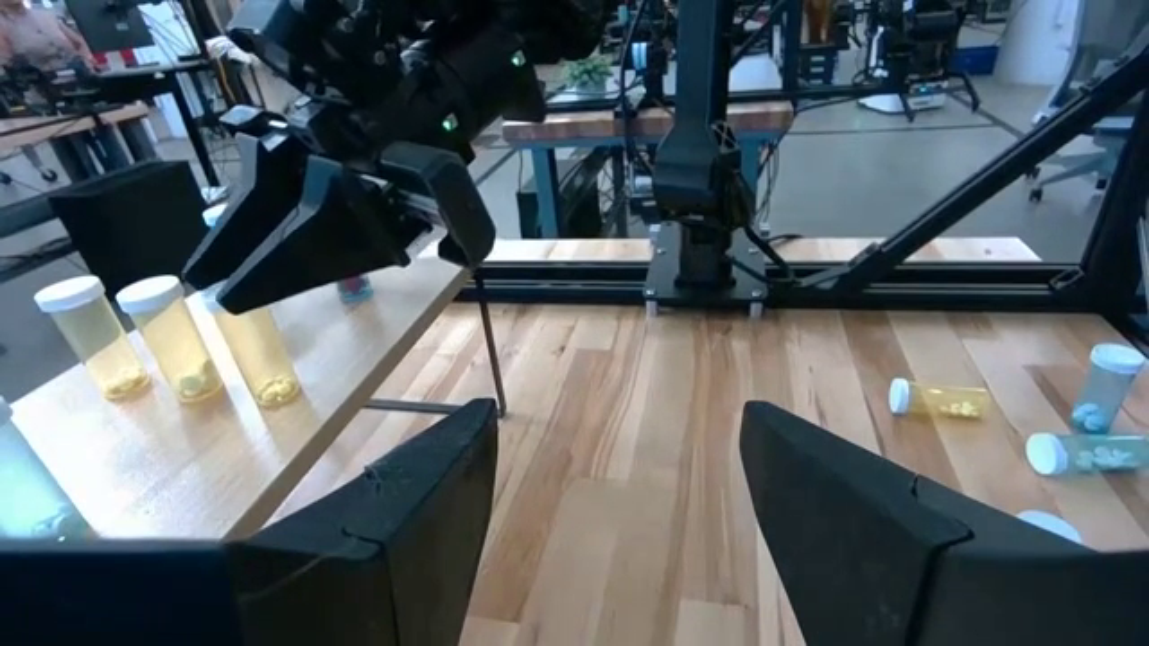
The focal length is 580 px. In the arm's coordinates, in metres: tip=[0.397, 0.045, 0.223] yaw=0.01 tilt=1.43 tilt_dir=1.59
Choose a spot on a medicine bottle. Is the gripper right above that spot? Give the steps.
Medicine bottle: pixel (74, 302)
Spot straight below the gripper: below the picture
Offset right in the picture ≈ -0.262 m
Offset up in the picture ≈ 0.167 m
Picture right, in the arm's axes = (cos(yaw), sin(yaw)) = (cos(0.01), sin(0.01)) = (1.000, 0.010)
Picture up, in the arm's axes = (-sin(yaw), cos(yaw)) = (-0.010, 1.000)
Move = offset right × picture right + offset up × picture up = -0.262 × (1.000, 0.010) + 0.167 × (-0.010, 1.000) = (-0.264, 0.164) m
New position = tip + move = (0.397, 0.045) + (-0.264, 0.164) = (0.133, 0.209) m
Distance to move = √((-0.264)² + 0.164²) = 0.311 m
Lined up (within 0.02 m)? 0.311 ≥ 0.02, so no
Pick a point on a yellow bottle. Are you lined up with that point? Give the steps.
Yellow bottle: pixel (916, 397)
Spot straight below the gripper: below the picture
Offset right in the picture ≈ 0.228 m
Offset up in the picture ≈ 0.280 m
Picture right, in the arm's axes = (cos(yaw), sin(yaw)) = (cos(0.01), sin(0.01)) = (1.000, 0.010)
Picture up, in the arm's axes = (-sin(yaw), cos(yaw)) = (-0.010, 1.000)
Move = offset right × picture right + offset up × picture up = 0.228 × (1.000, 0.010) + 0.280 × (-0.010, 1.000) = (0.225, 0.282) m
New position = tip + move = (0.397, 0.045) + (0.225, 0.282) = (0.622, 0.327) m
Distance to move = √(0.225² + 0.282²) = 0.361 m
Lined up (within 0.02 m)? 0.361 ≥ 0.02, so no
